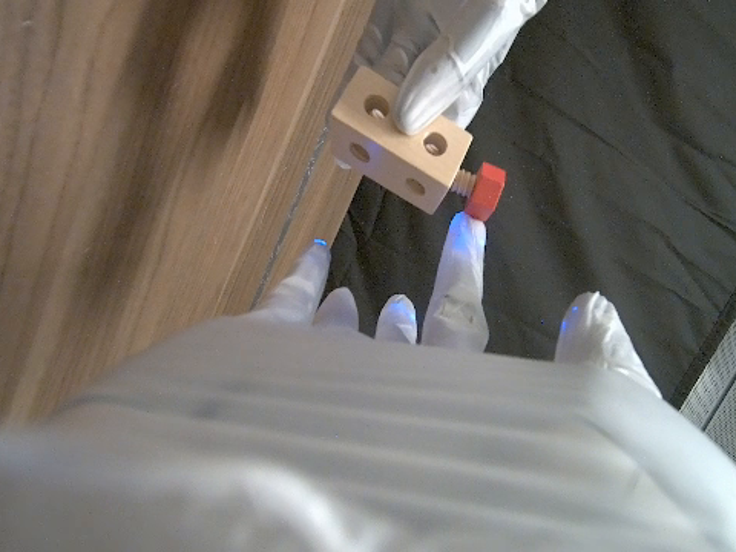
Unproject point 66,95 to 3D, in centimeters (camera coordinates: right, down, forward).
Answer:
(-13.1, -7.3, 17.7)

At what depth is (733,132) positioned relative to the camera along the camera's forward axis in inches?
22.91

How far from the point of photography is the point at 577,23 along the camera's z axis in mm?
604

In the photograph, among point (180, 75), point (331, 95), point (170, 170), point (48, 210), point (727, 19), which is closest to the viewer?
point (48, 210)

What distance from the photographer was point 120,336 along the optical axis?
0.923ft

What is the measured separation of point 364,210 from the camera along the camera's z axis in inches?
27.58

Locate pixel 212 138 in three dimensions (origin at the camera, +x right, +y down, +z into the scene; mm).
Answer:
(-110, -92, 273)

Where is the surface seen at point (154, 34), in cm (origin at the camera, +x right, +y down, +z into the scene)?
(-10.7, -11.4, 19.9)

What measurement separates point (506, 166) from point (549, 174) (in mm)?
88

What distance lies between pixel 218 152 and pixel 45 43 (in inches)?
4.88

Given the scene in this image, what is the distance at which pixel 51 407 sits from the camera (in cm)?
25.4

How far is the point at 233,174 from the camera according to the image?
31.3cm

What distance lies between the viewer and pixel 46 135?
0.18 m

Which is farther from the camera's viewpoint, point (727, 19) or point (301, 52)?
point (727, 19)

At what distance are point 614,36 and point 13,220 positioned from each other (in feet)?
2.79

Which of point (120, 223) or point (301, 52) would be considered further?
point (301, 52)

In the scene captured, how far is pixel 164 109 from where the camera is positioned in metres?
0.23

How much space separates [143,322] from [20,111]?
0.549 ft

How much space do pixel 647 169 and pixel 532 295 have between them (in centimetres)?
32.5

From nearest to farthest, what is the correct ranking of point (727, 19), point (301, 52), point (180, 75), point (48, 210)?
1. point (48, 210)
2. point (180, 75)
3. point (301, 52)
4. point (727, 19)

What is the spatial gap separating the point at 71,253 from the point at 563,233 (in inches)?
28.04

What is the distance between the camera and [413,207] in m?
0.69
